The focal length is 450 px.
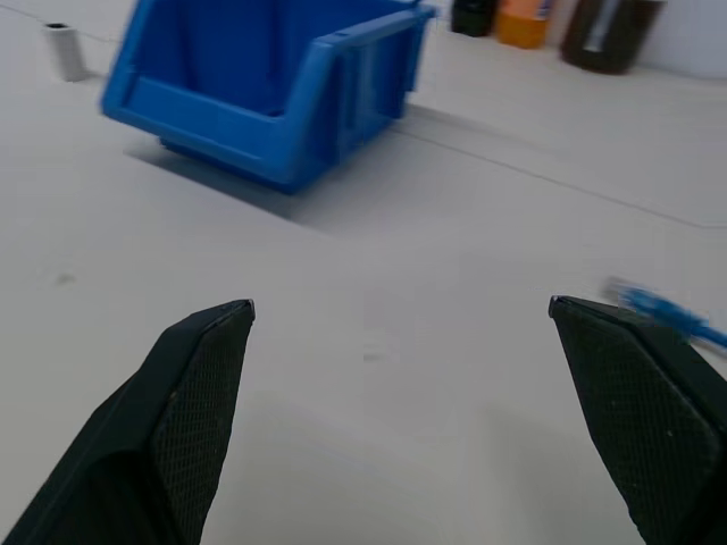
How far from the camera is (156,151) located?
266 millimetres

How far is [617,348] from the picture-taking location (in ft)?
0.251

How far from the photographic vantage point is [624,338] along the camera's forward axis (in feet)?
0.246

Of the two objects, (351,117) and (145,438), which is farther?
(351,117)

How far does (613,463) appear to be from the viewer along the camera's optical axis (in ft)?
0.253

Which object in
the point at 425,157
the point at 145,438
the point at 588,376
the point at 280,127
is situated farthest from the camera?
the point at 425,157

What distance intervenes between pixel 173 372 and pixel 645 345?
7.4 centimetres

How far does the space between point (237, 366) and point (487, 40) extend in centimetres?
61.7

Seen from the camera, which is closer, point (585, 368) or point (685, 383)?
point (685, 383)

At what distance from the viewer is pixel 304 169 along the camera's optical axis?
0.771 feet

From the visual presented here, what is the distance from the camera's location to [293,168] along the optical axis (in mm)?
210

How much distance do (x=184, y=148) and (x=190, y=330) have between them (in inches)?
8.18

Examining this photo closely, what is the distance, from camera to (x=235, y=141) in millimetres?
215

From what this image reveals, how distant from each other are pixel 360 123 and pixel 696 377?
0.220 meters

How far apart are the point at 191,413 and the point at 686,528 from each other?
0.072 meters

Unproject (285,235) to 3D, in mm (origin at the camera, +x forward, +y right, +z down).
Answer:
(221, -36, -18)

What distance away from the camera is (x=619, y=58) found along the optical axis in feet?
1.644

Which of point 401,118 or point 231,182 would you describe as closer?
point 231,182

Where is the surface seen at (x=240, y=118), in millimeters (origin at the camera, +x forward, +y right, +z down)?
(214, -56, -74)

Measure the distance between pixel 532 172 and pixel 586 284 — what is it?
110 millimetres

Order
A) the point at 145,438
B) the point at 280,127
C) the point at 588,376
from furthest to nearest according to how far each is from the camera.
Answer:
the point at 280,127 > the point at 588,376 > the point at 145,438

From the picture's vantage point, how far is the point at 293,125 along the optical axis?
0.679 feet

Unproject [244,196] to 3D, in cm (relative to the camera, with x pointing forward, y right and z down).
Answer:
(24.0, -6.1, -4.1)
